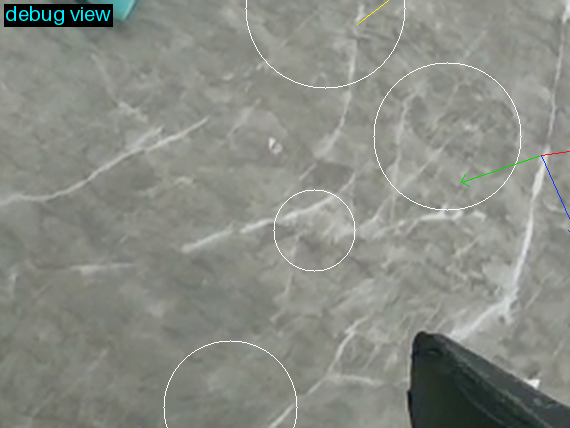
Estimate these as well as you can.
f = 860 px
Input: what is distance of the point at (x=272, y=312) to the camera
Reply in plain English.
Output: Measured from the camera, the point at (x=272, y=312) is 0.354 m away.
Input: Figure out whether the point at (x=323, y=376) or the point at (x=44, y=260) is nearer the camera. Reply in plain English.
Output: Between the point at (x=323, y=376) and the point at (x=44, y=260), the nearer to the camera turns out to be the point at (x=44, y=260).
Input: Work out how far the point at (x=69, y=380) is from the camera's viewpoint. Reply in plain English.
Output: The camera is separated from the point at (x=69, y=380) by 0.301 m.
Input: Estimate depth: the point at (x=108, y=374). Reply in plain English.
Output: In this image, the depth of the point at (x=108, y=374) is roughly 0.310 m.
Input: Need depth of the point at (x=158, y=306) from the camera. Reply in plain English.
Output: In camera coordinates, the point at (x=158, y=306) has a depth of 0.327 m.
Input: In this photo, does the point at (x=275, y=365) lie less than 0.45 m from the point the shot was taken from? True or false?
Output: True
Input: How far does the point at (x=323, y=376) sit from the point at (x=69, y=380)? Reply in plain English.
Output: The Euclidean distance from the point at (x=69, y=380) to the point at (x=323, y=376) measures 0.112 m.
